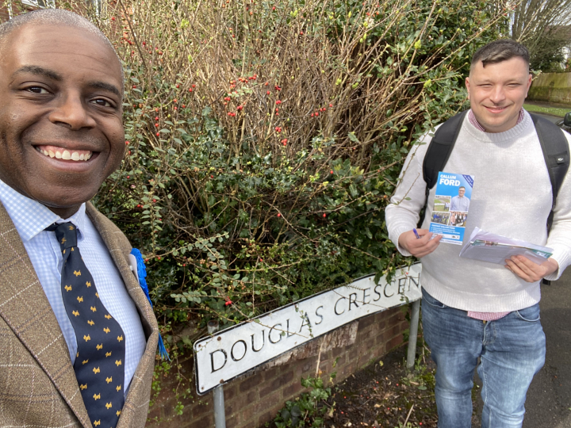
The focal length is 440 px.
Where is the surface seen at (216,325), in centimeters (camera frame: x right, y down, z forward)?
(-35, 57, 226)

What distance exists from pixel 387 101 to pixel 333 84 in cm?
45

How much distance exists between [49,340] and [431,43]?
3.09 meters

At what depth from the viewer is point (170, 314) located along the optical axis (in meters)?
2.25

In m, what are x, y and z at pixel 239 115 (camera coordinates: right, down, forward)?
(-0.26, -0.57, 2.55)

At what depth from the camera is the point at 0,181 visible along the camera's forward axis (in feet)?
3.55

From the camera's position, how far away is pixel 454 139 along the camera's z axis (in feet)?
7.47

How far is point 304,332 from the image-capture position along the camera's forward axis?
2601 mm

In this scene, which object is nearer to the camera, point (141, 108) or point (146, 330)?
point (146, 330)

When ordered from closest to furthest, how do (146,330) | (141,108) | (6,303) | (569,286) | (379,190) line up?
(6,303), (146,330), (141,108), (379,190), (569,286)

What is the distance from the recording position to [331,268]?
9.00ft

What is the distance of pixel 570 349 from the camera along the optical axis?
385 cm

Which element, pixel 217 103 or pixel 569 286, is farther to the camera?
pixel 569 286

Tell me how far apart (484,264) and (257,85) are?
1490mm

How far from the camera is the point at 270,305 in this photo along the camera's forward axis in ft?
8.80

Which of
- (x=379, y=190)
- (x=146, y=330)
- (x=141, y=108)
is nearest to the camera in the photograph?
(x=146, y=330)

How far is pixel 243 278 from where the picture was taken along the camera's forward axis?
2198mm

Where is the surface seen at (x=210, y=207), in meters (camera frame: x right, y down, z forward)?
(-0.39, -0.04, 2.31)

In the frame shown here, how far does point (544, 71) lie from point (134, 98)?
33.5 m

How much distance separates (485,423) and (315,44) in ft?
8.54

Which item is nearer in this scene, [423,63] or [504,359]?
[504,359]

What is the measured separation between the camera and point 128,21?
218cm

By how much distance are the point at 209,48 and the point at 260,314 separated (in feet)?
5.71
